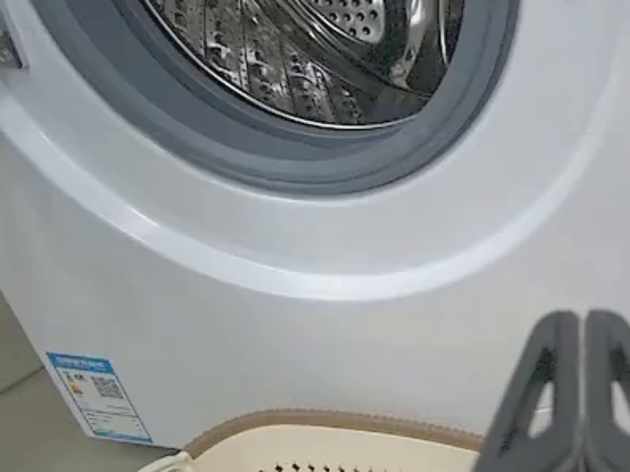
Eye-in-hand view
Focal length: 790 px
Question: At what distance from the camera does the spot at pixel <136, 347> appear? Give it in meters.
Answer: 0.743 meters

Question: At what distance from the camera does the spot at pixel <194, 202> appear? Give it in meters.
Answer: 0.643 meters

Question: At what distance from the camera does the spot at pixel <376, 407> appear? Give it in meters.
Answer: 0.655 meters

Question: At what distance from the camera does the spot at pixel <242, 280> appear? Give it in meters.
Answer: 0.645 meters

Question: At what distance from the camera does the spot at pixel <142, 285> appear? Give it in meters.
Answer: 0.692 meters

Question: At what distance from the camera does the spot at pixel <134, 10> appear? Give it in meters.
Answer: 0.648 meters

